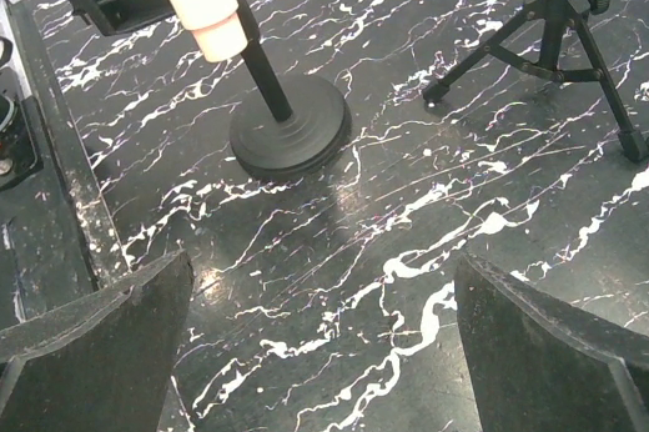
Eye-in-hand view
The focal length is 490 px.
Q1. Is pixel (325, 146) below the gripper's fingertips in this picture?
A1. nope

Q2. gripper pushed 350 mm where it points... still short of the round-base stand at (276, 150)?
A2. nope

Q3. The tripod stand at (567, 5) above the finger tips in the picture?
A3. yep

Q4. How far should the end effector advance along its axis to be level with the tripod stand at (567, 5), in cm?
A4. 21.9 cm

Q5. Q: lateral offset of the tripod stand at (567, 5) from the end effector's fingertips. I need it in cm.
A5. 15.8 cm to the right

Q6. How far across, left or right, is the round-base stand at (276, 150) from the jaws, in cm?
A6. 4.0 cm to the left

